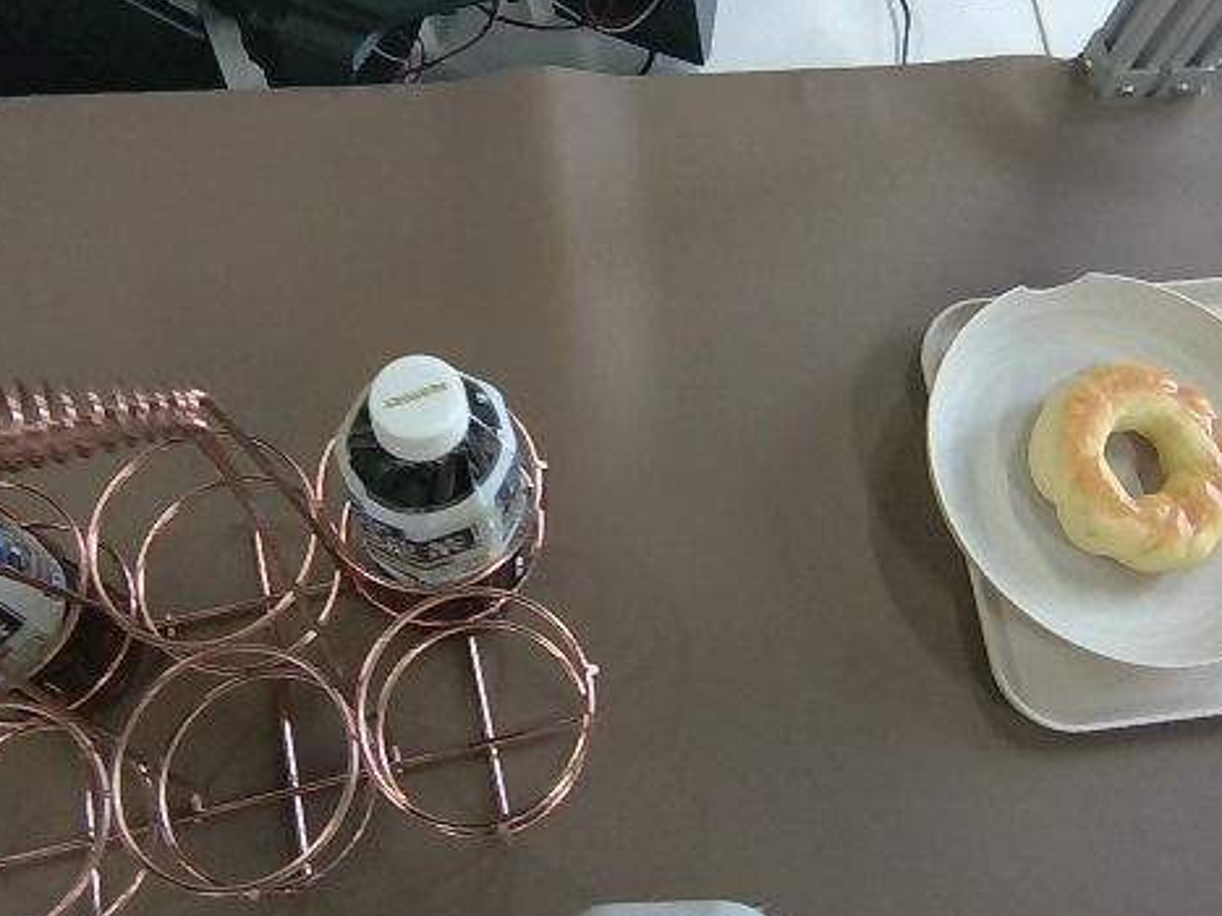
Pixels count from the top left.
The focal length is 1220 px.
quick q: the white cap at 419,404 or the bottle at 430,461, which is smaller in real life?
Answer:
white cap
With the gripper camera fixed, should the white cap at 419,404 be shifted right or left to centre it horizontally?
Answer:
right
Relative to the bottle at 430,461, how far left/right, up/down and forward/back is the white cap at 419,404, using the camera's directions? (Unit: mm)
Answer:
3 to the left, 18 up, 5 back
